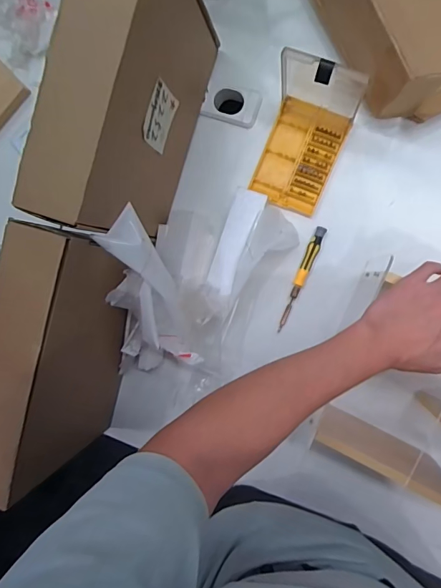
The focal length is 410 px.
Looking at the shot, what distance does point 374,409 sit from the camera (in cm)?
65.4

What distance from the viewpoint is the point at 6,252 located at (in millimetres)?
451

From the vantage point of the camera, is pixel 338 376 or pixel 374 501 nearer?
pixel 338 376

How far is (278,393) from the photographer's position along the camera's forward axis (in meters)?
0.390

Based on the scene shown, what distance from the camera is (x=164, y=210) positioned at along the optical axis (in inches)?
26.63

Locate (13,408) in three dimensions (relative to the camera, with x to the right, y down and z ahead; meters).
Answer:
(-0.233, 0.129, 0.464)

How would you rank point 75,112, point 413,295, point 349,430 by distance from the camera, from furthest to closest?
1. point 349,430
2. point 413,295
3. point 75,112

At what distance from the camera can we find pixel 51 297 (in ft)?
1.461

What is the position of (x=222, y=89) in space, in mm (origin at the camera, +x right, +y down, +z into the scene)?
(3, -333, 670)

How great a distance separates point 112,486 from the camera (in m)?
0.310

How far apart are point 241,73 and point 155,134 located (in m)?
0.220

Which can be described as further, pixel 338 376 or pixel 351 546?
pixel 351 546

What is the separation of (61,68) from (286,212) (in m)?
0.373

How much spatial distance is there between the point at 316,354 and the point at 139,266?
0.785ft

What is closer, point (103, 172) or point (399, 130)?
point (103, 172)

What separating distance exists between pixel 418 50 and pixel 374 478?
66.6cm

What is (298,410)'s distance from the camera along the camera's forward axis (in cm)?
40.1

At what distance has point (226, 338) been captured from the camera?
27.30 inches

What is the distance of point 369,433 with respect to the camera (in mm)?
614

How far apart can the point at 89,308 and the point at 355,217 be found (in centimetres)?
42.8

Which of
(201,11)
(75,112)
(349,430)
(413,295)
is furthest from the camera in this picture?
(349,430)

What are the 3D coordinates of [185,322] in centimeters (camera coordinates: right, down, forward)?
(-5.3, 4.2, 61.0)

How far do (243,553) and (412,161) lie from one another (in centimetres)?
59.9
